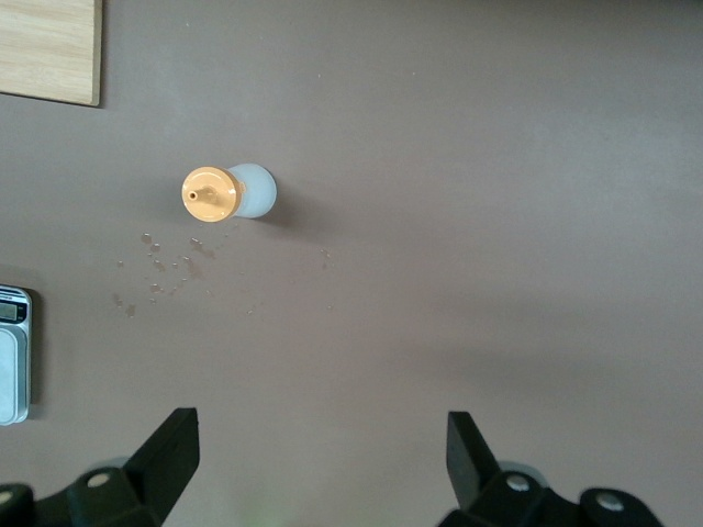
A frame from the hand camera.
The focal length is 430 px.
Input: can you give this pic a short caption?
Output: bottle beside scattered droplets
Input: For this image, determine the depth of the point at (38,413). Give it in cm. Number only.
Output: 63.3
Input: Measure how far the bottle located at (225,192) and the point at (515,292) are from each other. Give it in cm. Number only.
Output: 40.4
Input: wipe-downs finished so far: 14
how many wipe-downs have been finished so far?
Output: 14 wipe-downs have been finished so far.
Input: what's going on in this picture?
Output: a view from above shows a small bottle with an orange-yellow top near some liquid droplets, with part of a wooden board, a device with a little display and two black gripper fingers at the edges.
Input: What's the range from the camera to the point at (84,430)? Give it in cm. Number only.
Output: 63.7
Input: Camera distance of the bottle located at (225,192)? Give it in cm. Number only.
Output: 40.6
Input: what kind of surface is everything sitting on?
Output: a plain grey surface
